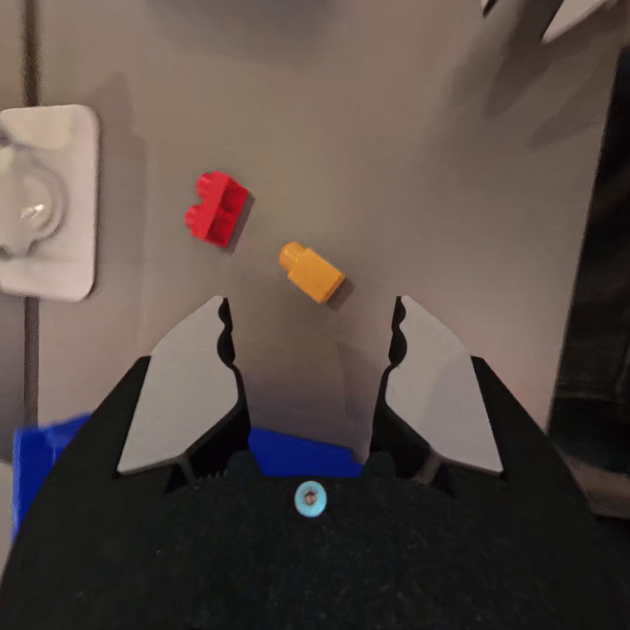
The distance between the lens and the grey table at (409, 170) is 0.233 m.
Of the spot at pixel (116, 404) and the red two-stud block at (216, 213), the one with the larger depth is the red two-stud block at (216, 213).
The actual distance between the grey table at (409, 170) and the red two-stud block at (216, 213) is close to 0.178 m.
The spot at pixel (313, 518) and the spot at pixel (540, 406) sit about 0.262 m from each other.
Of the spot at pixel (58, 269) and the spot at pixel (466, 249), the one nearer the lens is the spot at pixel (466, 249).
